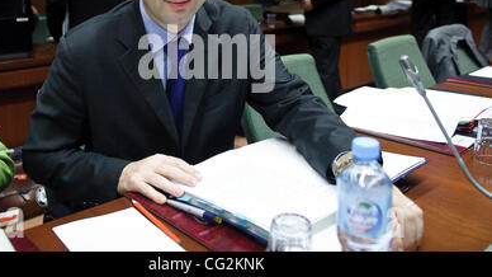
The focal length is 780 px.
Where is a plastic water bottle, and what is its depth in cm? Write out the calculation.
Pixel: (364, 201)
Opposite edges: (364, 137), (364, 250)
Apparent size = 250 - 137 = 113 px
True size ≈ 19.2 cm
Depth = focal length × true size / apparent size = 780 × 19.2 / 113 = 132.5 cm
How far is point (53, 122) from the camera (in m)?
1.841
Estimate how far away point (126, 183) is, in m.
1.670
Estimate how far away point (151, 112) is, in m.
1.876
